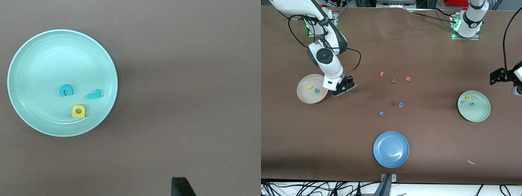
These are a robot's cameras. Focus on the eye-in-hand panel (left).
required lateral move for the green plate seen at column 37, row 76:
left
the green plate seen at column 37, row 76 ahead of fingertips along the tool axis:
38.8cm
